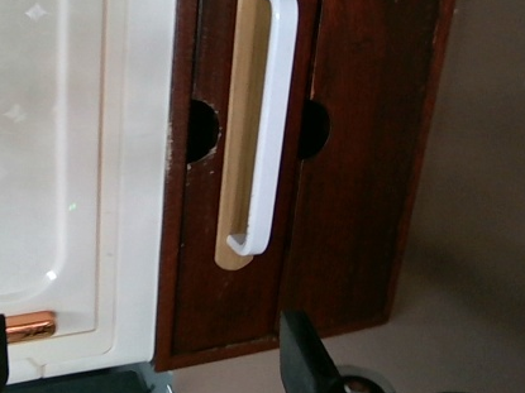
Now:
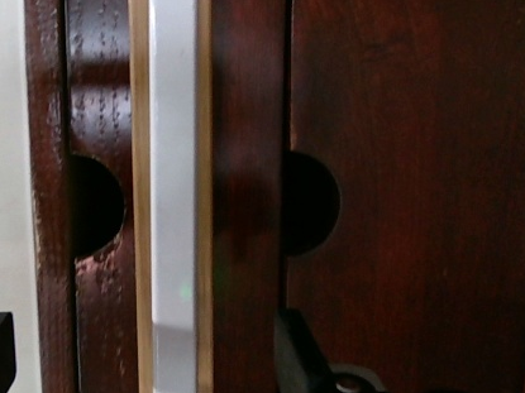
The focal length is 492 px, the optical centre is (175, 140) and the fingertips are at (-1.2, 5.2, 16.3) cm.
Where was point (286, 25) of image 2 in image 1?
[314, 28]
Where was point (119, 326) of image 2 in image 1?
[208, 204]
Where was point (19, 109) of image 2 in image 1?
[166, 70]
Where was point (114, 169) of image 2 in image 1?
[216, 109]
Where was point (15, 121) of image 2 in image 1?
[163, 78]
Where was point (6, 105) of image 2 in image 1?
[159, 68]
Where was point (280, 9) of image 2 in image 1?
[312, 18]
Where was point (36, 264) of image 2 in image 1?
[165, 167]
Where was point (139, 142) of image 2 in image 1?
[235, 94]
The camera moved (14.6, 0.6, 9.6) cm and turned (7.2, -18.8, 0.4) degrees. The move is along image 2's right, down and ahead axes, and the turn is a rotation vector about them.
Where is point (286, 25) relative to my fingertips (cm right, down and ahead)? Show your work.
In image 1: (314, 28)
Lens distortion: small
Corrected for the turn = (314, 28) rotated by (-7.2, 18.8, -0.4) degrees = (508, 77)
Disparity in x = 508 - 286 = 222 px
Pixels from centre = 508 - 175 = 333 px
Depth = (focal length * move right - pixels from centre * move ahead) / disparity = (492 * 14.6 - 333 * 9.6) / 222 = (7183.2 - 3196.8) / 222 = 3986.4 / 222 = 18.0 cm
Right of the camera = (x - centre x) * depth / focal length = (286 - 175) * 18.0 / 492 = 4.1 cm
Down from the camera = (y - centre y) * depth / focal length = (25 - 140) * 18.0 / 492 = -4.2 cm
Offset = (right, down, depth) - fingertips = (4.1, -4.2, 18.0) - (-1.2, 5.2, 16.3) = (5.3, -9.4, 1.7) cm
Between the fingers? no
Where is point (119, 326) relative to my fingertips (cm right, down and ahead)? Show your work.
In image 1: (208, 204)
Lens distortion: small
Corrected for the turn = (208, 204) rotated by (-7.2, 18.8, -0.4) degrees = (384, 276)
Disparity in x = 384 - 119 = 265 px
Pixels from centre = 384 - 175 = 209 px
Depth = (focal length * move right - pixels from centre * move ahead) / disparity = (492 * 14.6 - 209 * 9.6) / 265 = (7183.2 - 2006.4) / 265 = 5176.8 / 265 = 19.5 cm
Right of the camera = (x - centre x) * depth / focal length = (119 - 175) * 19.5 / 492 = -2.2 cm
Down from the camera = (y - centre y) * depth / focal length = (326 - 140) * 19.5 / 492 = 7.4 cm
Offset = (right, down, depth) - fingertips = (-2.2, 7.4, 19.5) - (-1.2, 5.2, 16.3) = (-1.0, 2.2, 3.2) cm
Between the fingers? no
